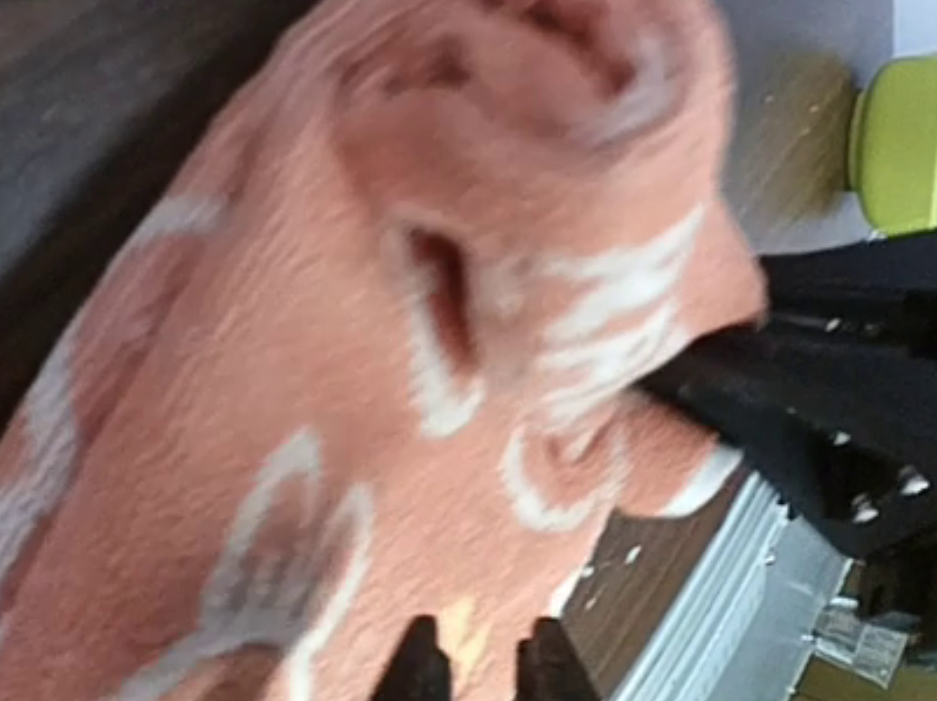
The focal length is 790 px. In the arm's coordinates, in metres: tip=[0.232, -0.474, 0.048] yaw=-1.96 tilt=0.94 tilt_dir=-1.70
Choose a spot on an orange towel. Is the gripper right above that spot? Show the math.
Orange towel: at (330, 412)
Where the gripper would land: (369, 590)
Gap right in the image ≈ -0.008 m
Gap up in the image ≈ 0.033 m
Image right, in the arm's axes = (cos(yaw), sin(yaw)) = (cos(-1.96), sin(-1.96)) = (-0.379, -0.925)
Image up, in the arm's axes = (-sin(yaw), cos(yaw)) = (0.925, -0.379)
Move = gap right × image right + gap up × image up = -0.008 × (-0.379, -0.925) + 0.033 × (0.925, -0.379) = (0.034, -0.005) m
Target = tip + move = (0.232, -0.474) + (0.034, -0.005) = (0.266, -0.479) m
Length of the move = √(0.034² + (-0.005)²) = 0.034 m
Lined up (within 0.02 m)? 0.034 ≥ 0.02, so no
